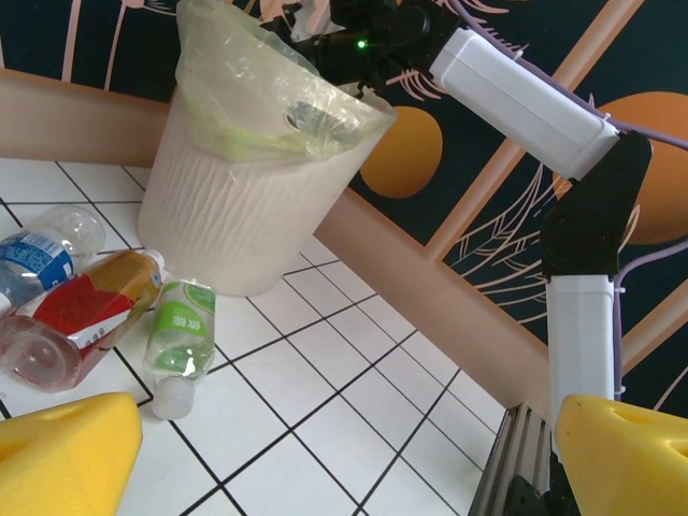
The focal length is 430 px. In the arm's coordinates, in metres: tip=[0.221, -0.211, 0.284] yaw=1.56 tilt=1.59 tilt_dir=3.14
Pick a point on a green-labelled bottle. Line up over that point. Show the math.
Green-labelled bottle: at (183, 333)
Where the gripper would land: below the picture
Offset right in the picture: about -0.050 m
Offset up in the picture: about 0.256 m
Picture right, in the arm's axes = (cos(yaw), sin(yaw)) = (cos(1.56), sin(1.56)) = (0.011, 1.000)
Picture up, in the arm's axes = (-sin(yaw), cos(yaw)) = (-1.000, 0.011)
Move = offset right * picture right + offset up * picture up = -0.050 * (0.011, 1.000) + 0.256 * (-1.000, 0.011) = (-0.257, -0.047) m
New position = tip + move = (0.221, -0.211) + (-0.257, -0.047) = (-0.036, -0.258) m
Length of the move = sqrt((-0.257)^2 + (-0.047)^2) = 0.261 m
Lined up already (within 0.02 m)? 0.261 >= 0.02, so no
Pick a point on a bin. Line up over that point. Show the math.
Bin: at (237, 216)
Where the gripper would land: below the picture
Offset right in the picture: about -0.059 m
Offset up in the picture: about 0.375 m
Picture right, in the arm's axes = (cos(yaw), sin(yaw)) = (cos(1.56), sin(1.56)) = (0.011, 1.000)
Picture up, in the arm's axes = (-sin(yaw), cos(yaw)) = (-1.000, 0.011)
Move = offset right * picture right + offset up * picture up = -0.059 * (0.011, 1.000) + 0.375 * (-1.000, 0.011) = (-0.376, -0.055) m
New position = tip + move = (0.221, -0.211) + (-0.376, -0.055) = (-0.155, -0.266) m
Length of the move = sqrt((-0.376)^2 + (-0.055)^2) = 0.380 m
Lined up already (within 0.02 m)? 0.380 >= 0.02, so no
